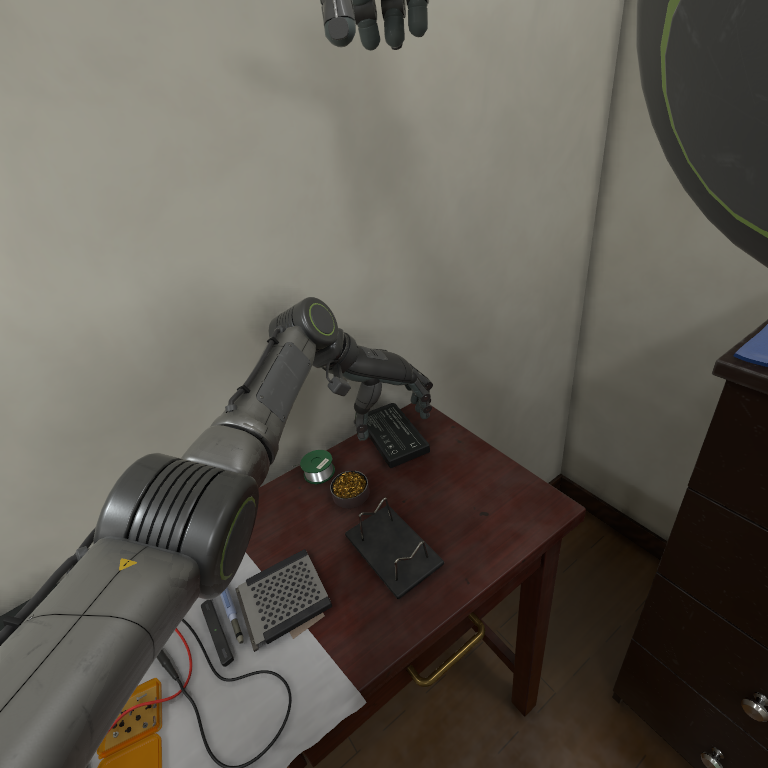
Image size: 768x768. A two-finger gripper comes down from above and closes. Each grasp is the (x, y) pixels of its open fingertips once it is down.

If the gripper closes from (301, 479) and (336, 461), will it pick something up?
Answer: Yes

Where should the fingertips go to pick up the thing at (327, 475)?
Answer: [[297, 477], [339, 463]]

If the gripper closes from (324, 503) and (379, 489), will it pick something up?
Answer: Yes

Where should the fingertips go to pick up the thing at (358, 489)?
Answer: [[326, 498], [375, 485]]

